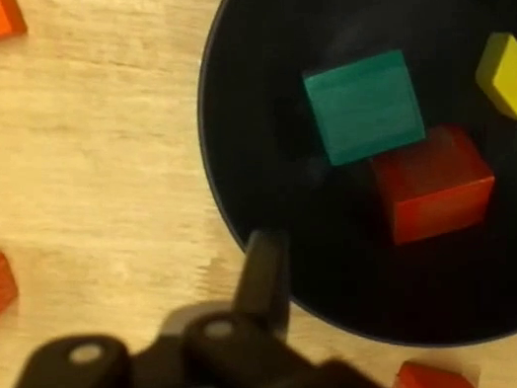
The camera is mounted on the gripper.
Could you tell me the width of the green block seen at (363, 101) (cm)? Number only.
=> 3.9
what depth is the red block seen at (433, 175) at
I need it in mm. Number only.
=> 290
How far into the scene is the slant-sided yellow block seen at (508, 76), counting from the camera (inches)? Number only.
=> 11.2
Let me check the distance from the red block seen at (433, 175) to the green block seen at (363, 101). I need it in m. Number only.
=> 0.042
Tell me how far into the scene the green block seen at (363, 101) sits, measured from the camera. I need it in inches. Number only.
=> 10.9
